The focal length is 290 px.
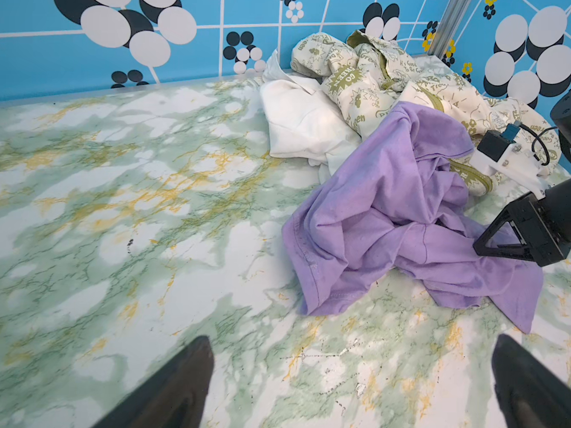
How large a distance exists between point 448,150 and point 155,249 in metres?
0.372

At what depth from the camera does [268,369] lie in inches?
12.13

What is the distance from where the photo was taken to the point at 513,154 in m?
0.279

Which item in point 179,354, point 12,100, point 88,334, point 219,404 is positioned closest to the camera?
point 179,354

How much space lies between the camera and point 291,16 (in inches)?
21.31

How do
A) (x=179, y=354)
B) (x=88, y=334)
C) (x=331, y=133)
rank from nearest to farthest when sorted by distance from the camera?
(x=179, y=354)
(x=88, y=334)
(x=331, y=133)

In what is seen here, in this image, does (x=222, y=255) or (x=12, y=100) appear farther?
(x=12, y=100)

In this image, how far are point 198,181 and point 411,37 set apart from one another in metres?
0.663

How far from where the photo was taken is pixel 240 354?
31.4 centimetres

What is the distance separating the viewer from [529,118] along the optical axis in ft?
1.792

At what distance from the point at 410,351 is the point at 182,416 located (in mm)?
295

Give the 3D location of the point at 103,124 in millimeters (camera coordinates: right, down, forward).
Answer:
(-245, -120, 459)

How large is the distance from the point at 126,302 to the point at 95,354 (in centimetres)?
4.4

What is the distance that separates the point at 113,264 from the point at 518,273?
0.521 meters

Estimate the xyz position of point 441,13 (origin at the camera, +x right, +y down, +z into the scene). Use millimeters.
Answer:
(419, -511, 664)

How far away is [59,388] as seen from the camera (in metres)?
0.301

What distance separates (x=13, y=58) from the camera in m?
0.460

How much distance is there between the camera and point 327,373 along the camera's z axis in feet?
1.005

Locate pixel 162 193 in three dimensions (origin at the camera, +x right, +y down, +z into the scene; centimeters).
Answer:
(-14.8, -2.8, 40.6)

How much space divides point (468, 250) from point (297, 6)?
510 mm

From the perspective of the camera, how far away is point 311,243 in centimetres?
32.4

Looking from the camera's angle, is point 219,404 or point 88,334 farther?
point 88,334

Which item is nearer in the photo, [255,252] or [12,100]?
[255,252]
